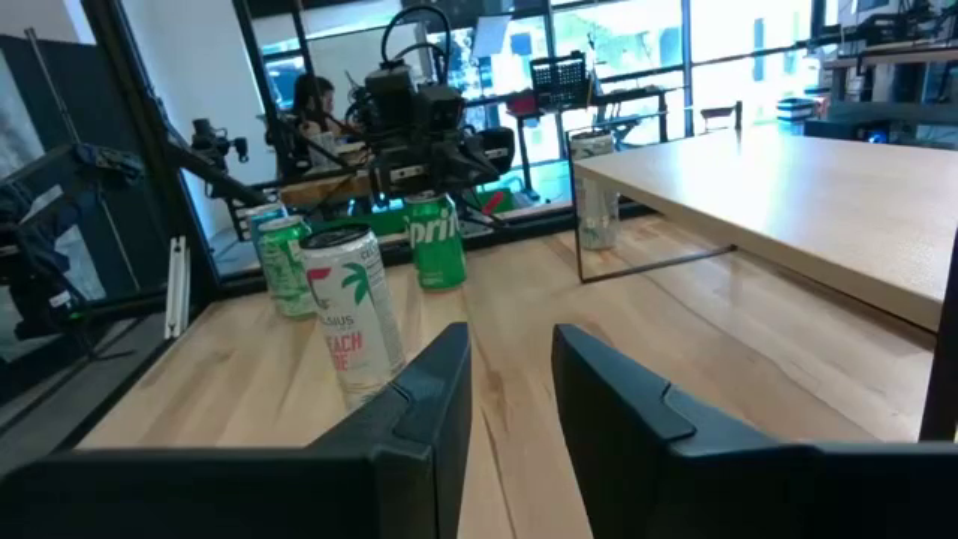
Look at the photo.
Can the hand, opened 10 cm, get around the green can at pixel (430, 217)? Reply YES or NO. YES
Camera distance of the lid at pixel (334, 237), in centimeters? 34.9
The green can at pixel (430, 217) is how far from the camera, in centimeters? 59.6
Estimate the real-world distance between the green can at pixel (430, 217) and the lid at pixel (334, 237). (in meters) 0.255
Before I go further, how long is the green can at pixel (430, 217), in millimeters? 124
